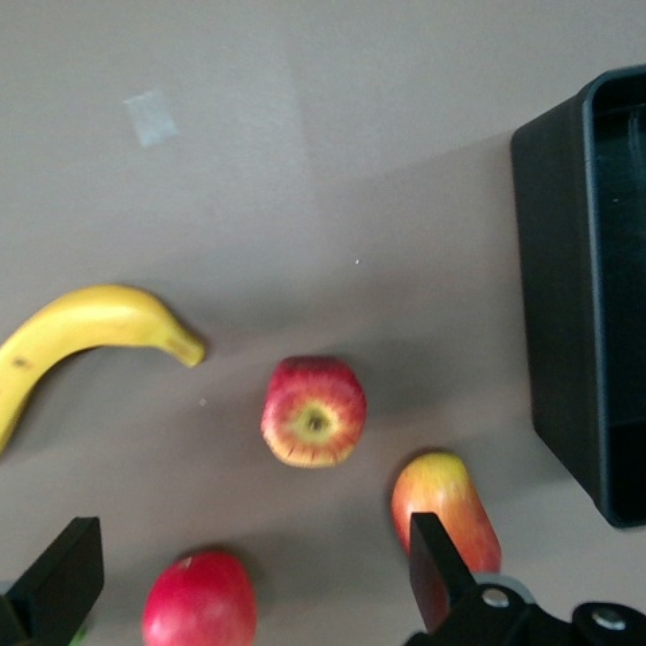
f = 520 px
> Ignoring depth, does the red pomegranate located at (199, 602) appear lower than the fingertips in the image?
yes
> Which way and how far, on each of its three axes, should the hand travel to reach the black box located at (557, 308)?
right: 0.168 metres, up: 0.061 metres and forward: 0.150 metres
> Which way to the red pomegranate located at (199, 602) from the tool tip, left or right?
left
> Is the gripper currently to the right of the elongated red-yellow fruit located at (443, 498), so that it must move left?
no
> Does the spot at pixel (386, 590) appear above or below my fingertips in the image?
below
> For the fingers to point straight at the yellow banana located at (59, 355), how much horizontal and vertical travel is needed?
left: 0.135 metres and up: 0.031 metres
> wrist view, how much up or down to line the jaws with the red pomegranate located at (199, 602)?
down: 0.134 metres
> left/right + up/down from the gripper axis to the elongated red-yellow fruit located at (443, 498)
right: 0.110 metres and down: 0.066 metres
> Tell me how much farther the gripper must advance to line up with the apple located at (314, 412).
0.148 metres
